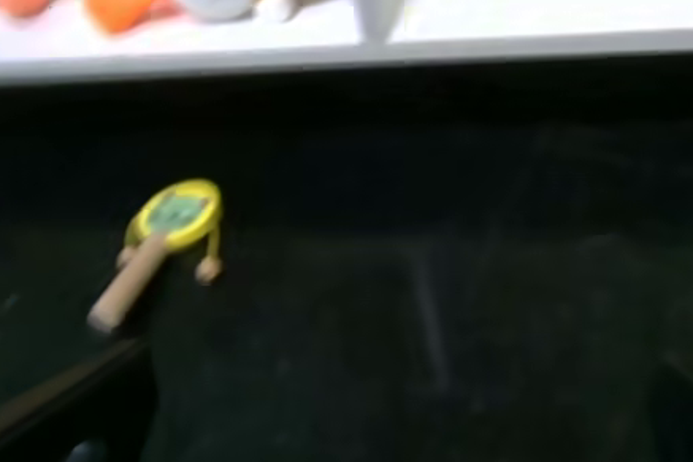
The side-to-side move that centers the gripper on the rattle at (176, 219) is 14.1 cm to the left.
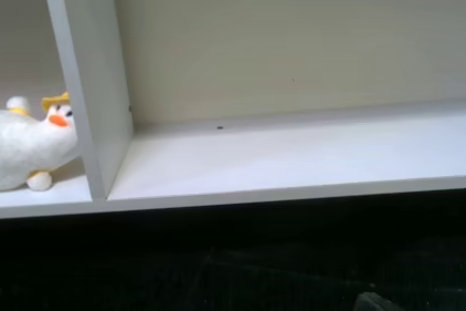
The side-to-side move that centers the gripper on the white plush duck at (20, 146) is 14.9 cm to the left.
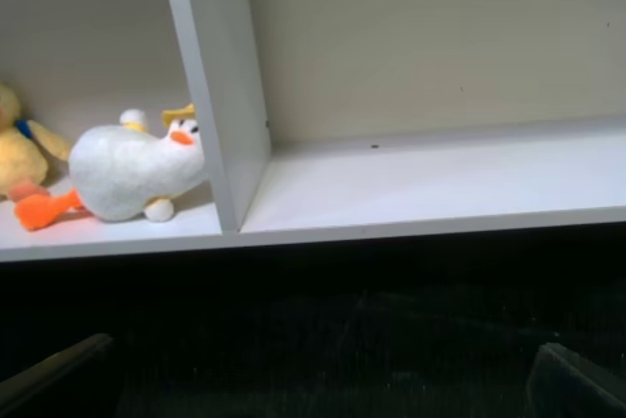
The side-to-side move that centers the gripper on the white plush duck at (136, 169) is 14.9 cm to the left.
